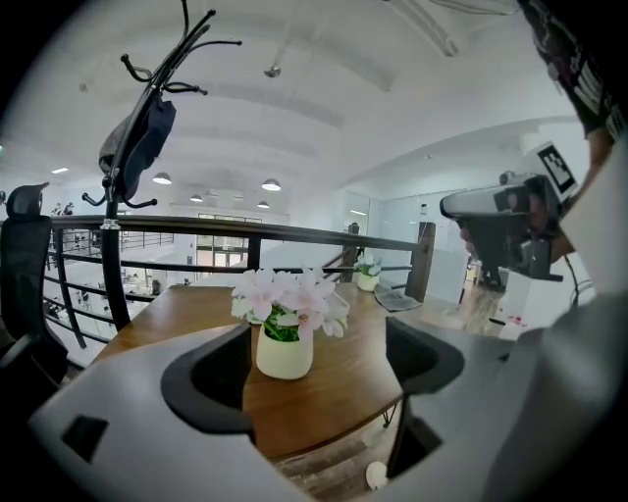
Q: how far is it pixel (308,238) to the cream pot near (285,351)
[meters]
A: 0.628
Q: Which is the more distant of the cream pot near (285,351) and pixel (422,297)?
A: pixel (422,297)
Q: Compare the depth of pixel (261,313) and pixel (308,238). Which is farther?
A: pixel (308,238)
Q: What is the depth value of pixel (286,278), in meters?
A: 0.185
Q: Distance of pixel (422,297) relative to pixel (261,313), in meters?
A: 1.827
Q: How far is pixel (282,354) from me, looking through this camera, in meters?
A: 0.187
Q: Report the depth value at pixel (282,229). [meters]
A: 0.714
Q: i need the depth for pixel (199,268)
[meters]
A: 0.585
